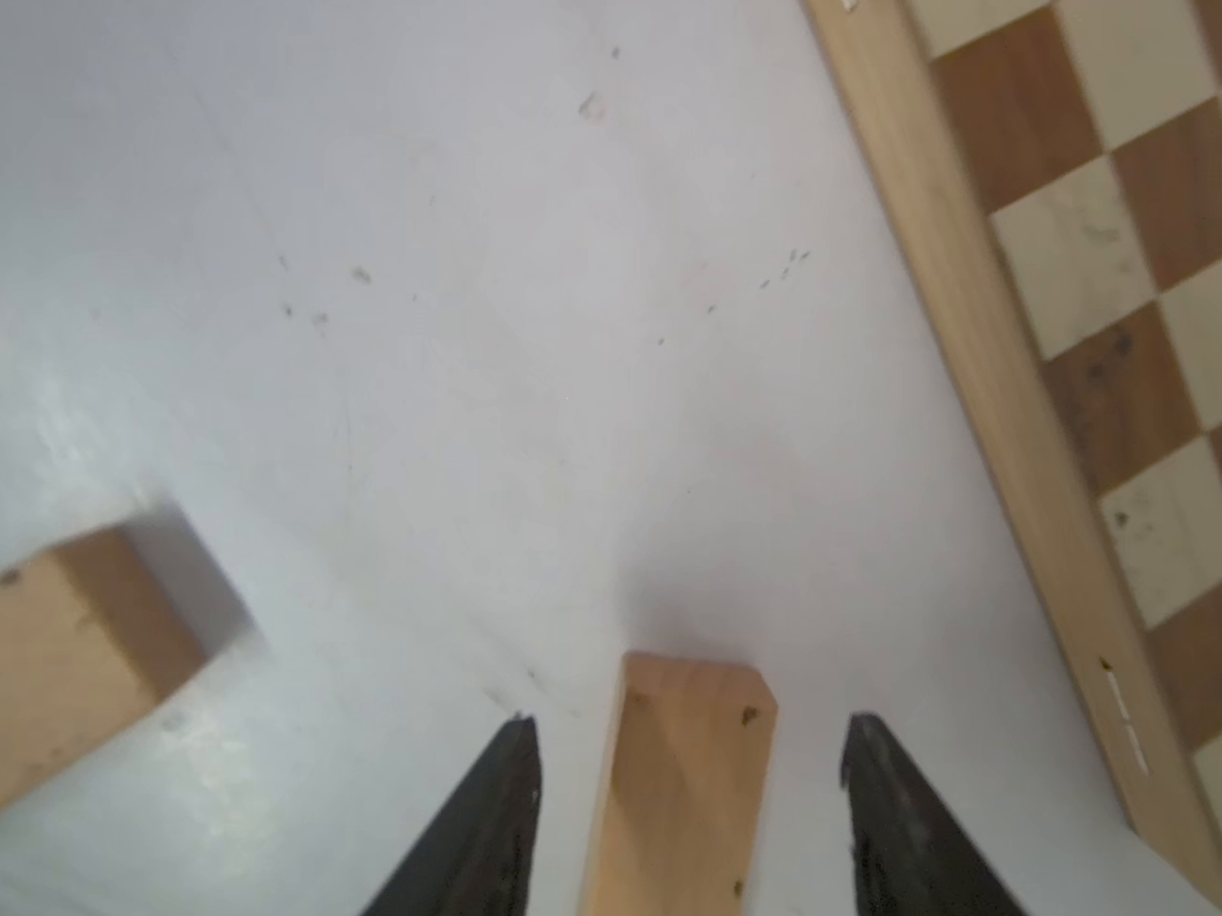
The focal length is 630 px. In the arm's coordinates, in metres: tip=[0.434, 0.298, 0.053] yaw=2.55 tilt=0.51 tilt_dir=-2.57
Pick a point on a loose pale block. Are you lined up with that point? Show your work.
Loose pale block: pixel (687, 817)
Spot straight below the gripper: (674, 716)
Offset right in the picture: about 0.003 m
Offset up in the picture: about -0.016 m
Picture right, in the arm's axes = (cos(yaw), sin(yaw)) = (cos(2.55), sin(2.55)) = (-0.830, 0.558)
Picture up, in the arm's axes = (-sin(yaw), cos(yaw)) = (-0.558, -0.830)
Move = offset right * picture right + offset up * picture up = 0.003 * (-0.830, 0.558) + (-0.016) * (-0.558, -0.830) = (0.006, 0.015) m
Target = tip + move = (0.434, 0.298) + (0.006, 0.015) = (0.440, 0.313) m
Distance to move = sqrt(0.006^2 + 0.015^2) = 0.016 m
Lined up (within 0.02 m)? 0.016 < 0.02, so yes
